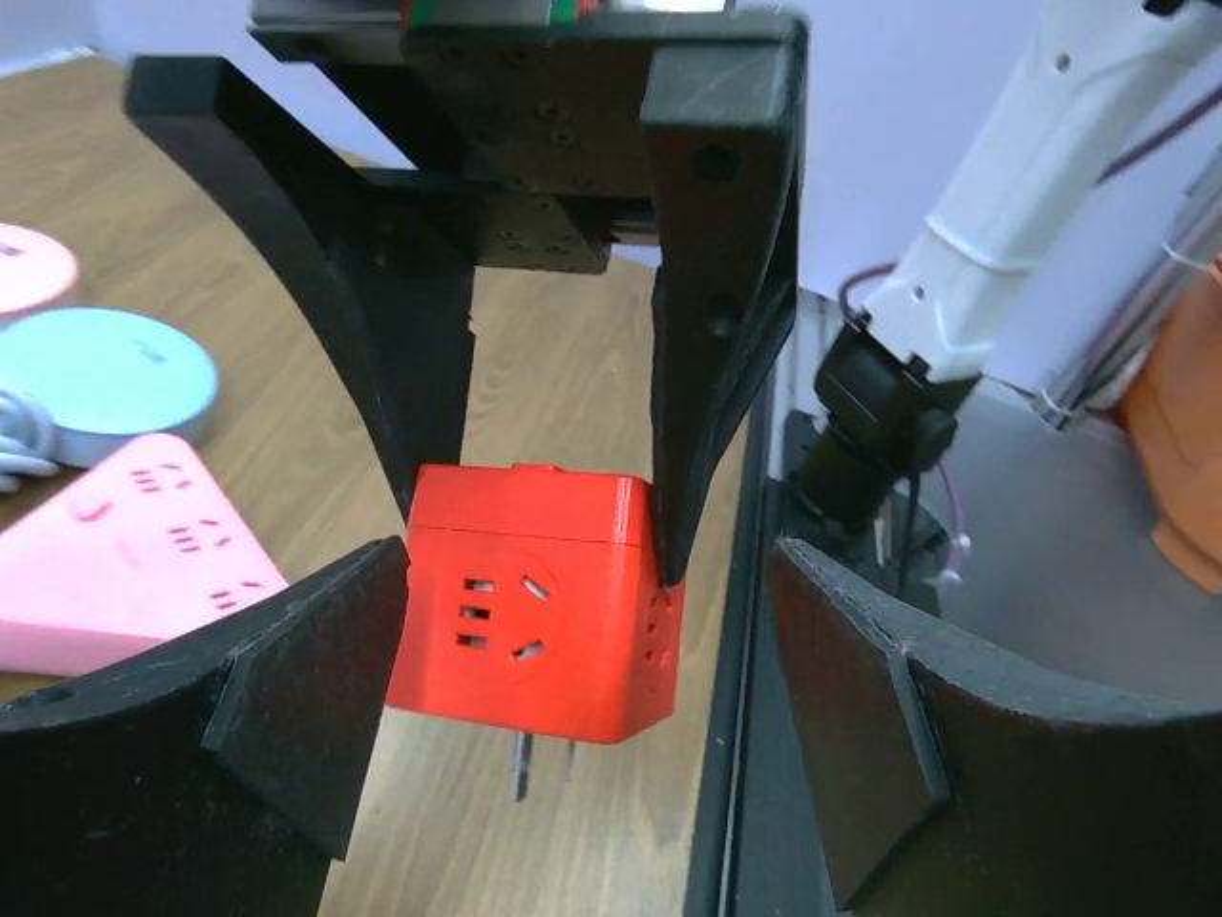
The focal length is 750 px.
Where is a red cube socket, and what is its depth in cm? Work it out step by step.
Location: (541, 629)
Endpoints: (527, 730), (557, 470)
Size in pixels = sqrt((557 - 527)**2 + (730 - 470)**2) = 262 px
True size ~ 5.7 cm
Distance = focal length * true size / size in pixels = 750 * 5.7 / 262 = 16.3 cm
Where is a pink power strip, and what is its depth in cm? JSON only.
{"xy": [138, 554], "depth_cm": 31.8}
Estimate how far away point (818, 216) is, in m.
0.718
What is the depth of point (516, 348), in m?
0.575
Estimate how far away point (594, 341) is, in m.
0.614
